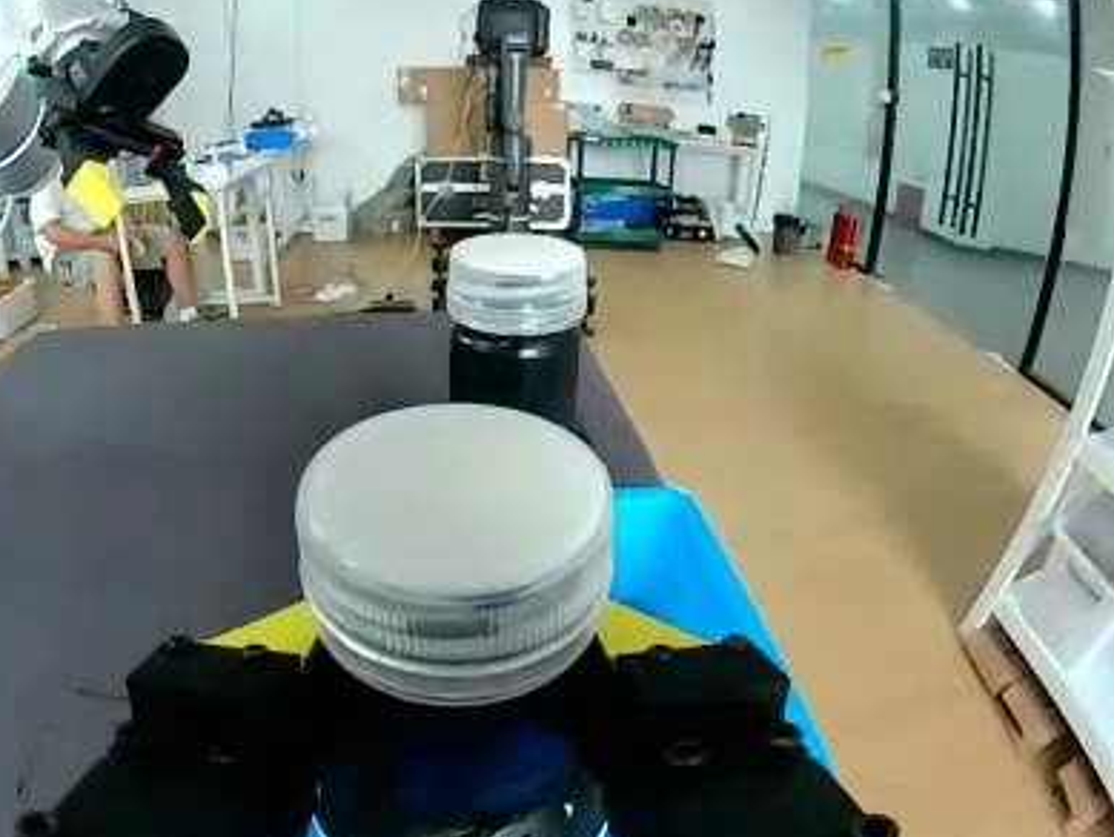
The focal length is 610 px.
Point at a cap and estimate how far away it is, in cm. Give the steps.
Location: (514, 282)
Endpoints: (448, 285), (585, 285)
Size in pixels = 585 - 448 = 137 px
Physical size: about 3.9 cm
Depth = focal length * physical size / size in pixels = 610 * 3.9 / 137 = 17.4 cm
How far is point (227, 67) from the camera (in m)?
3.687
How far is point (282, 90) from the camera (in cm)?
380.6
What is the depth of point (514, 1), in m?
2.128
